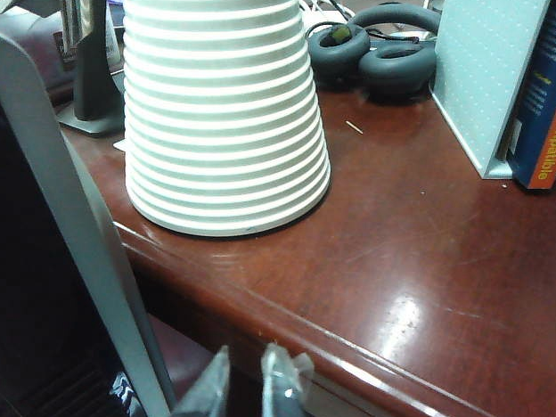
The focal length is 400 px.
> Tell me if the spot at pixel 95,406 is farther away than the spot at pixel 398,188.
No
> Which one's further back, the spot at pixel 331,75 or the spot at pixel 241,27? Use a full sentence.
Out of the spot at pixel 331,75 and the spot at pixel 241,27, the one further from the camera is the spot at pixel 331,75.
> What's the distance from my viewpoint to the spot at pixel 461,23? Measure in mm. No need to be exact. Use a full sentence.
The spot at pixel 461,23 lies at roughly 390 mm from the camera.
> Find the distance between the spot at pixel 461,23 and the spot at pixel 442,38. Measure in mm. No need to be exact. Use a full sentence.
The spot at pixel 442,38 lies at a distance from the spot at pixel 461,23 of about 49 mm.
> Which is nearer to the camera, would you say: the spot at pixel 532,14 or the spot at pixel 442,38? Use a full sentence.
Out of the spot at pixel 532,14 and the spot at pixel 442,38, closest to the camera is the spot at pixel 532,14.
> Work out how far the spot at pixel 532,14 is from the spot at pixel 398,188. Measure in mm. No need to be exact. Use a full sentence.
The spot at pixel 532,14 and the spot at pixel 398,188 are 149 mm apart.
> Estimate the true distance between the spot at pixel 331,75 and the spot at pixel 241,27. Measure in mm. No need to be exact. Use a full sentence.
distance from the spot at pixel 331,75 to the spot at pixel 241,27 is roughly 267 mm
